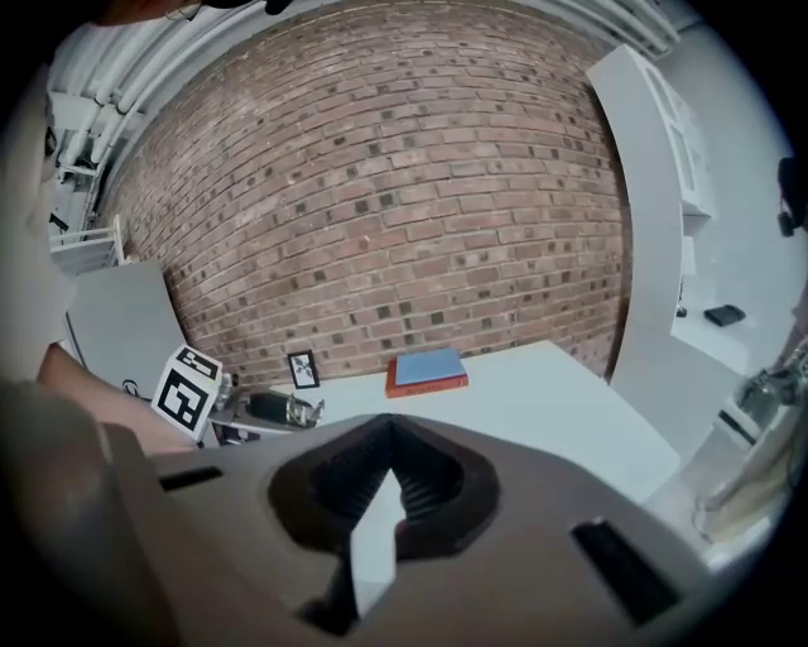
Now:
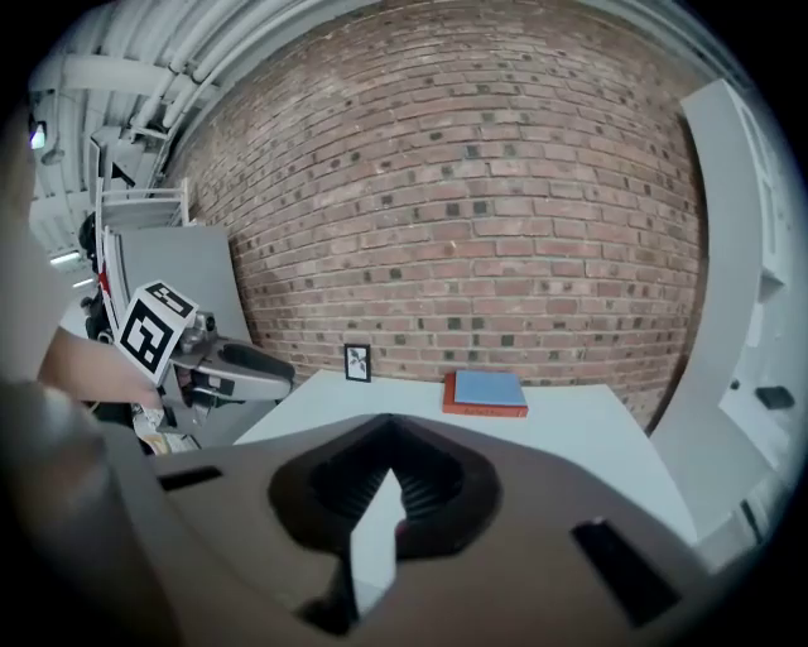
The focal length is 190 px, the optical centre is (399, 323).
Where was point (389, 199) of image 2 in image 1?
[302, 206]
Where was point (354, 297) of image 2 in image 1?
[286, 306]
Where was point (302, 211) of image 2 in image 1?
[226, 232]
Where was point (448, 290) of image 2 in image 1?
[371, 281]
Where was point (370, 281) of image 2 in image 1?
[297, 287]
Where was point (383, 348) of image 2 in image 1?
[324, 350]
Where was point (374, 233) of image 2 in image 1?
[293, 241]
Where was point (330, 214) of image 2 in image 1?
[251, 230]
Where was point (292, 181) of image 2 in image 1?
[214, 204]
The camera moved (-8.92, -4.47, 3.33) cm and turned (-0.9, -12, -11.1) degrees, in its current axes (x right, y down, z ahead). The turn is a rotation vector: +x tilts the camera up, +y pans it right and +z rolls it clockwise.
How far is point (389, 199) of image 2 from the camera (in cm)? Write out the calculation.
In image 1: (302, 206)
Lens distortion: too large to triangulate
Depth by eye ≈ 53.6 cm
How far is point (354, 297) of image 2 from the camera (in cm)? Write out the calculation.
In image 1: (286, 306)
Lens distortion: too large to triangulate
Depth by eye ≈ 68.5 cm
